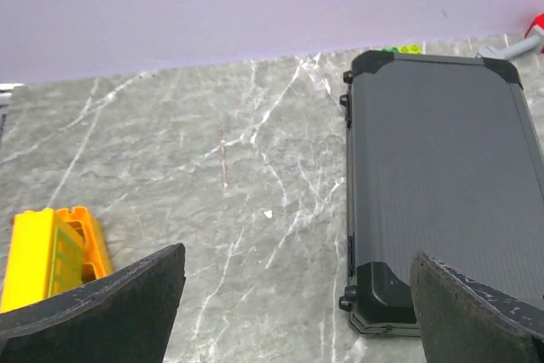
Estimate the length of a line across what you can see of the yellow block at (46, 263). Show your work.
Actual span ≈ 6.4 cm
Edge pixels: (8, 257), (81, 269)
Span in pixels = √((81 − 8)² + (269 − 257)²) = 74 px
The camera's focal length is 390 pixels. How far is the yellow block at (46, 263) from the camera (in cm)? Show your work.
Distance from the camera = focal length × actual span / span in pixels = 390 × 6.4 / 74 = 33.7 cm
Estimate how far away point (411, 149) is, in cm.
40.5
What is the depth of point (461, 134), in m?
0.419
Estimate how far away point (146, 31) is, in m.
0.527
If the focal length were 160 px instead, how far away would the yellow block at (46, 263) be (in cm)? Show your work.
Distance from the camera = focal length × actual span / span in pixels = 160 × 6.4 / 74 = 13.8 cm
